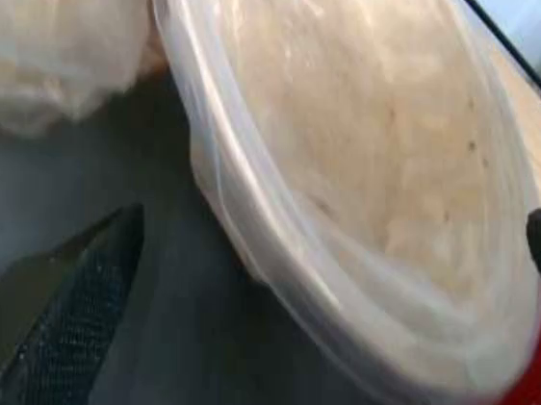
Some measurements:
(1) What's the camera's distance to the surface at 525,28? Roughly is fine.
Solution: Approximately 233 centimeters.
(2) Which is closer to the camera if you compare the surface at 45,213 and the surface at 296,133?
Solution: The surface at 45,213 is closer to the camera.
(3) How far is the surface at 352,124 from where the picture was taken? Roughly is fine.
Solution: The depth is 20 centimeters.
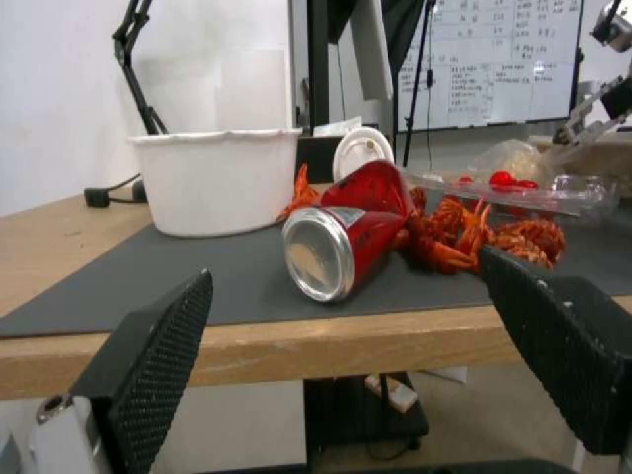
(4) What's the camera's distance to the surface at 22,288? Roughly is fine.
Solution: Approximately 29 centimeters.
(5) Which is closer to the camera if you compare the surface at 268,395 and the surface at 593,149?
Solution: The surface at 593,149 is closer to the camera.
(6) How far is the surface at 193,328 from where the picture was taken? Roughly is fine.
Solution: The depth is 10 centimeters.
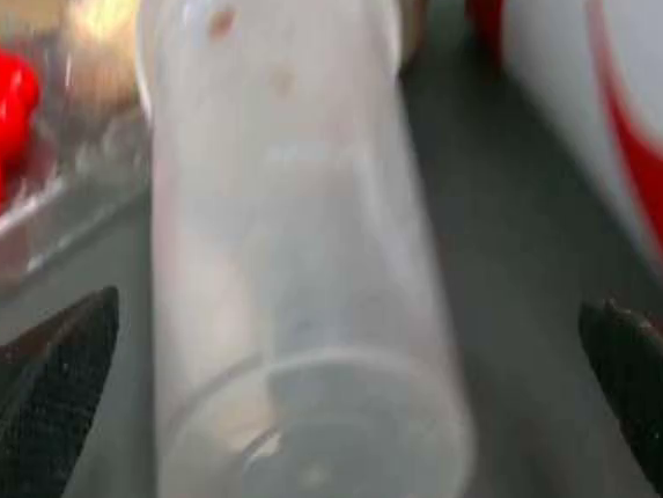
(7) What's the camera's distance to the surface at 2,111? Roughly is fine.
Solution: Approximately 25 centimeters.
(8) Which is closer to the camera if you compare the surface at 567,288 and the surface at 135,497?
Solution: The surface at 135,497 is closer to the camera.
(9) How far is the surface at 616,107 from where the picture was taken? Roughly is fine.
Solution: The depth is 18 centimeters.
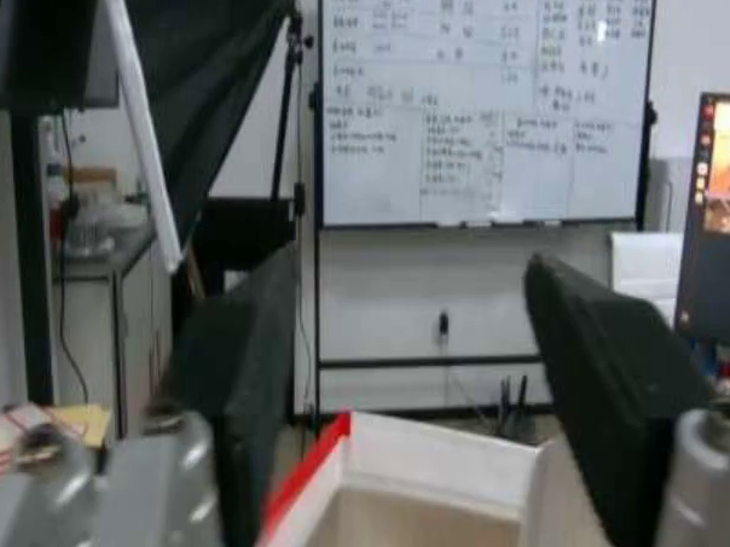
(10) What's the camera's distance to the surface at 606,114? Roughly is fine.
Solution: Approximately 236 centimeters.
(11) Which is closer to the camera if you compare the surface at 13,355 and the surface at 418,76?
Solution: The surface at 13,355 is closer to the camera.
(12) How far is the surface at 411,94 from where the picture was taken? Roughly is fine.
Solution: The depth is 227 centimeters.
